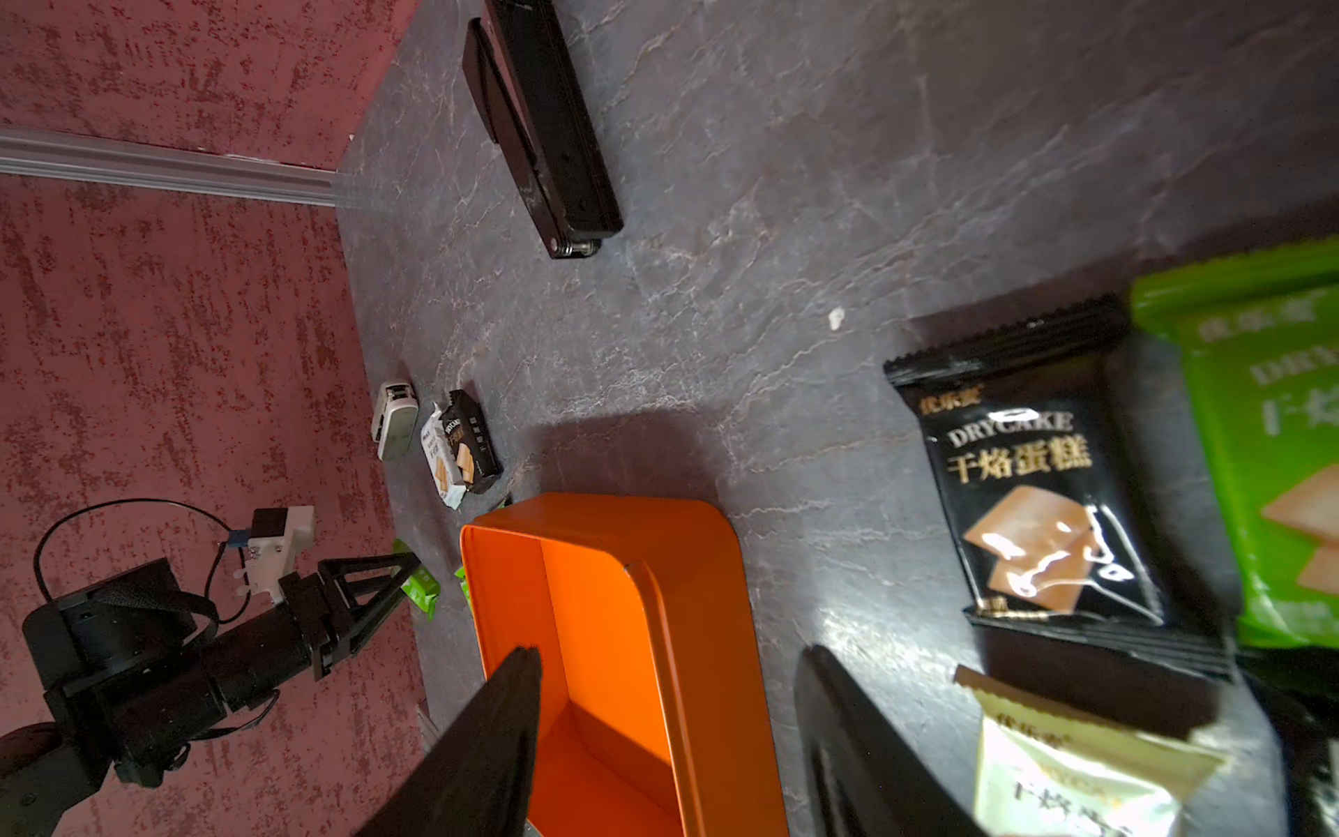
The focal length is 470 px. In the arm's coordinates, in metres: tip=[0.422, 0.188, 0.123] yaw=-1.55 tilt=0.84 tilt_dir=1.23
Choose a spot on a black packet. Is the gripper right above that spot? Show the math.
Black packet: at (1006, 393)
Going straight down, the gripper lands at: (884, 519)
Gap right in the image: about 0.034 m
Gap up in the image: about 0.049 m
Image right, in the arm's axes = (cos(yaw), sin(yaw)) = (cos(-1.55), sin(-1.55)) = (0.021, -1.000)
Image up, in the arm's axes = (-sin(yaw), cos(yaw)) = (1.000, 0.021)
Move = gap right * image right + gap up * image up = 0.034 * (0.021, -1.000) + 0.049 * (1.000, 0.021) = (0.050, -0.033) m
Target = tip + move = (0.422, 0.188) + (0.050, -0.033) = (0.472, 0.155) m
Distance to move = sqrt(0.050^2 + (-0.033)^2) = 0.060 m
Lined up (within 0.02 m)? 0.060 >= 0.02, so no
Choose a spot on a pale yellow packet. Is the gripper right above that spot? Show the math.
Pale yellow packet: at (1071, 774)
Going straight down, the gripper lands at: (884, 519)
Gap right in the image: about 0.060 m
Gap up in the image: about -0.046 m
Image right, in the arm's axes = (cos(yaw), sin(yaw)) = (cos(-1.55), sin(-1.55)) = (0.021, -1.000)
Image up, in the arm's axes = (-sin(yaw), cos(yaw)) = (1.000, 0.021)
Move = gap right * image right + gap up * image up = 0.060 * (0.021, -1.000) + (-0.046) * (1.000, 0.021) = (-0.045, -0.061) m
Target = tip + move = (0.422, 0.188) + (-0.045, -0.061) = (0.377, 0.127) m
Distance to move = sqrt((-0.045)^2 + (-0.061)^2) = 0.076 m
Lined up (within 0.02 m)? 0.076 >= 0.02, so no
